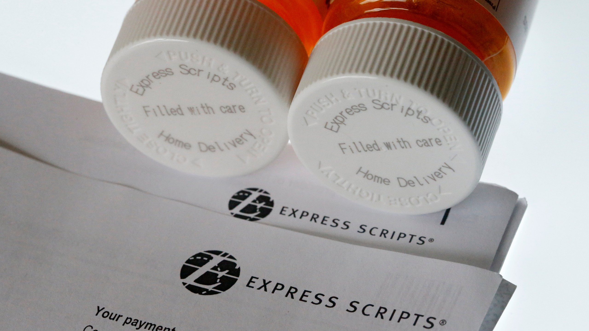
### Camera distance of the white child-resistant cap at 394,115?
13.4 cm

### For a two-finger grasp, how wide is the white child-resistant cap at 394,115?
3.9 cm

